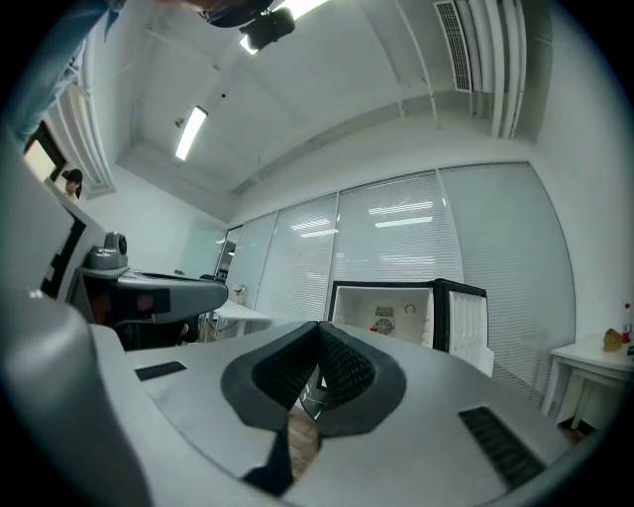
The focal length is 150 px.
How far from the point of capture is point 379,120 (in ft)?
5.49

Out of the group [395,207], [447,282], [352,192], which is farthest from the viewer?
[352,192]

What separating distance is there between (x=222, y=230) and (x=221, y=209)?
1.874 ft

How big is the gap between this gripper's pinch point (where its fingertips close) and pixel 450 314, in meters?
0.57

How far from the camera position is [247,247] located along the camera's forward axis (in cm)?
265.1

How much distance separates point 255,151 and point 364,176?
220.7 centimetres

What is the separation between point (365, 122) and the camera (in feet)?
5.77

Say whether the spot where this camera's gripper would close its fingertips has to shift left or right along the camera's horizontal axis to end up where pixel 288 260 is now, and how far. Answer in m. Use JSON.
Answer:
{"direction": "left", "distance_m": 0.363}

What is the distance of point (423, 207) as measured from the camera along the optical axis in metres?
1.16

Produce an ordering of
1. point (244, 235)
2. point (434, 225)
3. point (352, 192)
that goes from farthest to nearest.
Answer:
point (244, 235)
point (352, 192)
point (434, 225)

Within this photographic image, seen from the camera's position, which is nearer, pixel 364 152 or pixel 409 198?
pixel 409 198

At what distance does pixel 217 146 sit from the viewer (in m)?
2.29

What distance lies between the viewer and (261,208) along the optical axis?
2.83m

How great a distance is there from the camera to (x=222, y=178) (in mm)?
3177

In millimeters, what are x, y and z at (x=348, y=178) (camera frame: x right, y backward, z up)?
(392, -1750, 900)

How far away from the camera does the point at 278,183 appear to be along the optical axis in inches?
107.68

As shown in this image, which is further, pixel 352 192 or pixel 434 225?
pixel 352 192

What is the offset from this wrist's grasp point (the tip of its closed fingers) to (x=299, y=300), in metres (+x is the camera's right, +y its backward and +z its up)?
(-0.190, -1.546, -0.521)

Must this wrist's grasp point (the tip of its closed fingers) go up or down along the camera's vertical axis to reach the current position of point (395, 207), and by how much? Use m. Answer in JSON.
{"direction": "up", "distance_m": 0.470}

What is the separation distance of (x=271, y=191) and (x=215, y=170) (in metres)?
1.70

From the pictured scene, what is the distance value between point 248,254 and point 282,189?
1339mm

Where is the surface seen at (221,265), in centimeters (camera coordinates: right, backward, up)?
(-238.8, -336.3, -38.8)

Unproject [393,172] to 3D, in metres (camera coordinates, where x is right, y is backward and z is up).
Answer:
(0.826, -1.401, 0.836)

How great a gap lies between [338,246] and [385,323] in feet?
3.29

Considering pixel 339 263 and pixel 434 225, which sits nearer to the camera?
pixel 434 225

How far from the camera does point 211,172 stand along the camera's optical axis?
2965 mm

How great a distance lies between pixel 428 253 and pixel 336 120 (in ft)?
7.18
